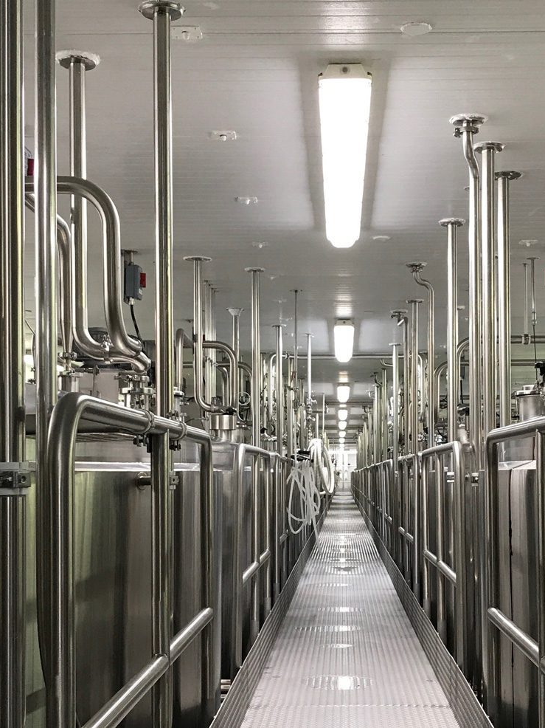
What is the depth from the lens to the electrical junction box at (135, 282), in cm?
611.3
